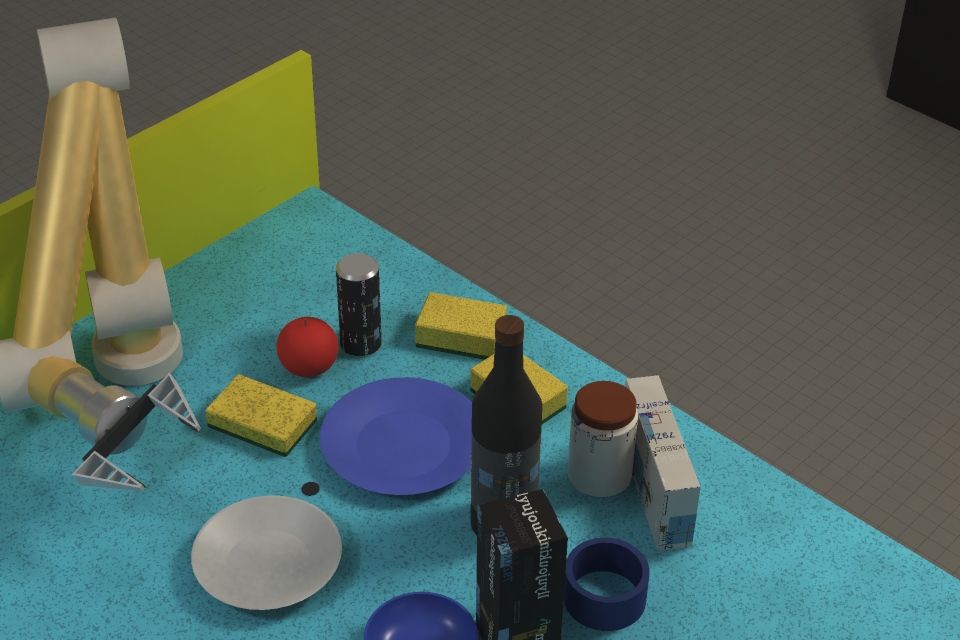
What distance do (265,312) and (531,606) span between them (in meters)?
0.664

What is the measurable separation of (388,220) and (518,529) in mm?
2081

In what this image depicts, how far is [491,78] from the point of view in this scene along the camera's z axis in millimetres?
4089

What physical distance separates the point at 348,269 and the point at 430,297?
148mm

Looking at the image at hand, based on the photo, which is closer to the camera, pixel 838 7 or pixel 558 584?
pixel 558 584

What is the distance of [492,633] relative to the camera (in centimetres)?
170.9

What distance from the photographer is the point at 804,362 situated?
3.314 m

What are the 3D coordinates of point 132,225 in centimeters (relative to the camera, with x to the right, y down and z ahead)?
(-41.7, -11.4, 197.6)

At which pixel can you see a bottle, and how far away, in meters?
[505, 424], 1.737 meters

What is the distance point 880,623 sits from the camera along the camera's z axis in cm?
178.5

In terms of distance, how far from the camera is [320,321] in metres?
2.049

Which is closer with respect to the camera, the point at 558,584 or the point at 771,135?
the point at 558,584

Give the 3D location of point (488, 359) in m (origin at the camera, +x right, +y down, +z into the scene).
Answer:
(0.011, 0.049, 2.041)

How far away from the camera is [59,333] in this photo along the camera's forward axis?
192.3 cm

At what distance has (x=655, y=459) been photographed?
1829 mm

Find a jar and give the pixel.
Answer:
(602,439)

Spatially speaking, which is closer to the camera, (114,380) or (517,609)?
(517,609)

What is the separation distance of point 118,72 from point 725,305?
5.960ft

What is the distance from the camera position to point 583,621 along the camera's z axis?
1774 mm
